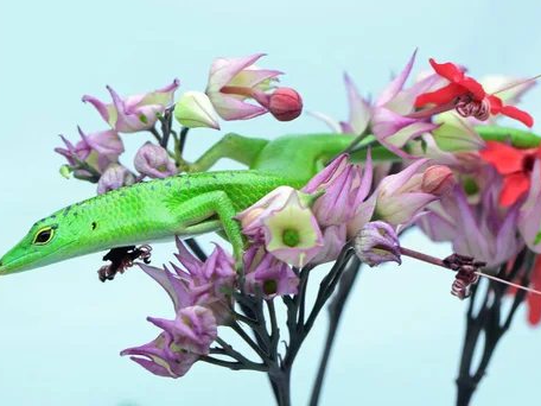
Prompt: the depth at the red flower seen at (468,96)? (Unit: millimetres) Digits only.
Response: 308

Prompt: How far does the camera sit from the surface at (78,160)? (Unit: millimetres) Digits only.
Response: 317

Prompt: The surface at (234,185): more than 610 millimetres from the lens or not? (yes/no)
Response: no

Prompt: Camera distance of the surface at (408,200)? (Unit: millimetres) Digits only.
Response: 286

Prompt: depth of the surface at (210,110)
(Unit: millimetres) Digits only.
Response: 304

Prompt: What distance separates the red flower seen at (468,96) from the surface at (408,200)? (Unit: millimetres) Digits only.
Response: 35

